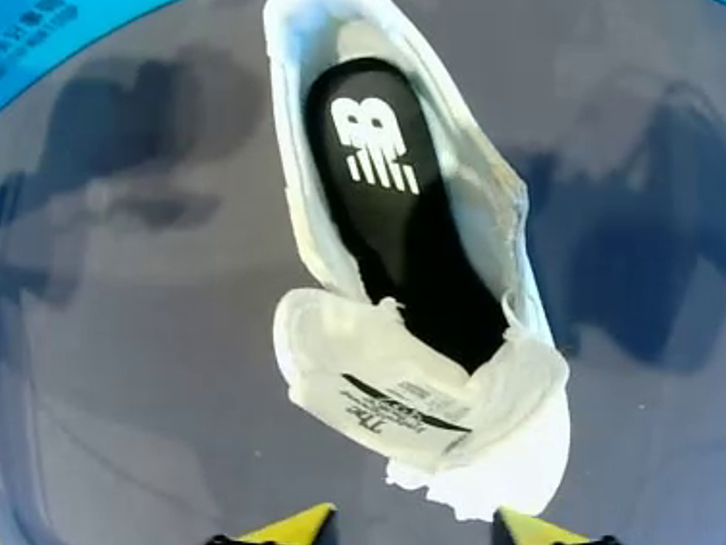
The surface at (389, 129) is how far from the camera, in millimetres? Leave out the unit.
193
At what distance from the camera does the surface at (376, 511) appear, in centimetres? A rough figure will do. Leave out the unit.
25
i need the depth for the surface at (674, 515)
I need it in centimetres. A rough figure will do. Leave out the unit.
21
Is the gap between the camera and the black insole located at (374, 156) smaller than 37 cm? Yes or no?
Yes
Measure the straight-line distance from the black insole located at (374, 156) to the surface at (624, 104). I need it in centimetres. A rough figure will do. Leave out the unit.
17
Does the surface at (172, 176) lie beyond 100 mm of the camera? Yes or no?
Yes
